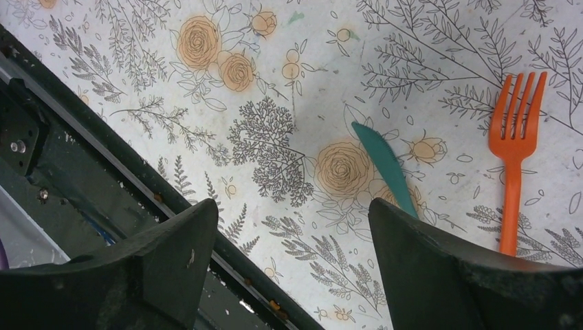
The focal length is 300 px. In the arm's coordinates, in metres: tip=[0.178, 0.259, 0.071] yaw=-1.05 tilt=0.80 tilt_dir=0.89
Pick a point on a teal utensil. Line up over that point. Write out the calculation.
Teal utensil: pixel (381, 154)
Spot straight below the gripper: (327, 181)
Gap right in the image ~ 0.037 m
Gap up in the image ~ 0.020 m
Image right, in the arm's axes = (cos(yaw), sin(yaw)) = (cos(-1.05), sin(-1.05)) = (0.498, -0.867)
Image up, in the arm's axes = (-sin(yaw), cos(yaw)) = (0.867, 0.498)
Move = gap right * image right + gap up * image up = 0.037 * (0.498, -0.867) + 0.020 * (0.867, 0.498) = (0.036, -0.022) m
Goal = tip + move = (0.178, 0.259) + (0.036, -0.022) = (0.214, 0.237) m
Distance to move = sqrt(0.036**2 + (-0.022)**2) = 0.042 m
Lined up already (within 0.02 m)? 0.042 >= 0.02, so no
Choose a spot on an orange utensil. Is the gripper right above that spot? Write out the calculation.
Orange utensil: pixel (513, 142)
Spot straight below the gripper: (327, 181)
Gap right in the image ~ 0.109 m
Gap up in the image ~ 0.029 m
Image right, in the arm's axes = (cos(yaw), sin(yaw)) = (cos(-1.05), sin(-1.05)) = (0.498, -0.867)
Image up, in the arm's axes = (-sin(yaw), cos(yaw)) = (0.867, 0.498)
Move = gap right * image right + gap up * image up = 0.109 * (0.498, -0.867) + 0.029 * (0.867, 0.498) = (0.079, -0.080) m
Goal = tip + move = (0.178, 0.259) + (0.079, -0.080) = (0.257, 0.179) m
Distance to move = sqrt(0.079**2 + (-0.080)**2) = 0.112 m
Lined up (within 0.02 m)? 0.112 >= 0.02, so no
